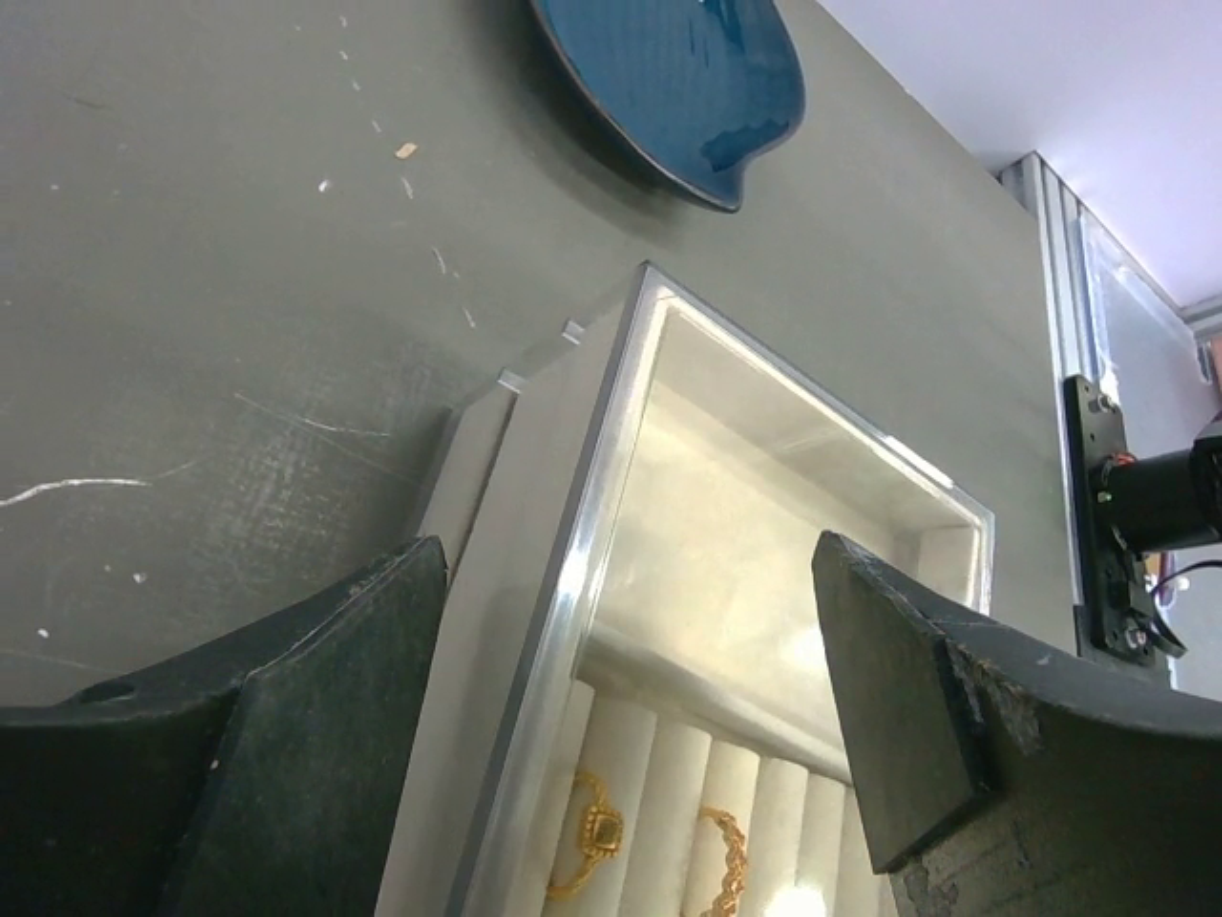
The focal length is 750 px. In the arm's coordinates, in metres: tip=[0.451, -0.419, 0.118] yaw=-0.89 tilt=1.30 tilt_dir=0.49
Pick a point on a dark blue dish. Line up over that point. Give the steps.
Dark blue dish: at (694, 81)
Where the gripper would land: (606, 562)
Offset right in the picture: about 0.090 m
Offset up in the picture: about 0.255 m
Picture right, in the arm's axes = (cos(yaw), sin(yaw)) = (cos(-0.89), sin(-0.89)) = (0.629, -0.777)
Picture up, in the arm's axes = (-sin(yaw), cos(yaw)) = (0.777, 0.629)
Move = offset right * picture right + offset up * picture up = 0.090 * (0.629, -0.777) + 0.255 * (0.777, 0.629) = (0.255, 0.090) m
New position = tip + move = (0.451, -0.419) + (0.255, 0.090) = (0.706, -0.329) m
Distance to move = sqrt(0.255^2 + 0.090^2) = 0.270 m
Lined up already (within 0.02 m)? 0.270 >= 0.02, so no
